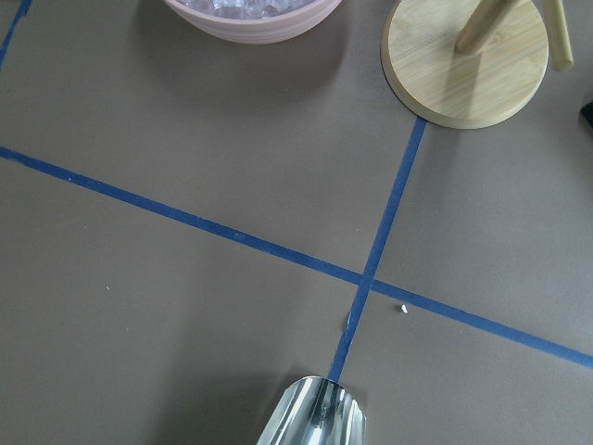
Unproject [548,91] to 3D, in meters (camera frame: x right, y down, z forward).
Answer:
(0.232, -0.120, 0.394)

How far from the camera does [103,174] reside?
39.6 centimetres

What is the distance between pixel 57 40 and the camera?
41.2cm

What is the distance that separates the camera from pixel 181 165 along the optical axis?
0.40 metres

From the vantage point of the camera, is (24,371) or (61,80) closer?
(24,371)

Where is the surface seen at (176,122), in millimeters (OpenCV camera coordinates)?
(-113, -92, 400)

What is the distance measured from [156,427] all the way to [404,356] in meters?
0.22

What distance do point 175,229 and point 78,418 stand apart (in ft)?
0.60

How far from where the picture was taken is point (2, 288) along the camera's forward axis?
1.268ft

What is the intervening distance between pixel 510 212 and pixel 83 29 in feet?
1.43

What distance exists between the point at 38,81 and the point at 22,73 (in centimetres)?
1.8

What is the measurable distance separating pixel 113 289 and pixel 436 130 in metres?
0.33

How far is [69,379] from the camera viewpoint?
376mm

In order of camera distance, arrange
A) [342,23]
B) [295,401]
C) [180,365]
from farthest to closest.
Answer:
1. [342,23]
2. [180,365]
3. [295,401]

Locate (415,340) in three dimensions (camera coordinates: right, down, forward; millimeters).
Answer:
(102, 104, 372)

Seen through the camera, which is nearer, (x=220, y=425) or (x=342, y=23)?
(x=220, y=425)

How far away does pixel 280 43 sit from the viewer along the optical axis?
1.330ft

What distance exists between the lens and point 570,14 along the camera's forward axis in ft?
1.32

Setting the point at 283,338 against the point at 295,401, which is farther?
the point at 283,338

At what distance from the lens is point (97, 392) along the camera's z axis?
0.37 meters

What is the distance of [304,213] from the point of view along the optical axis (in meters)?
0.39

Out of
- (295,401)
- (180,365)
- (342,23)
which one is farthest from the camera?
(342,23)

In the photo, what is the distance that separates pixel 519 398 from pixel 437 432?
7.6cm
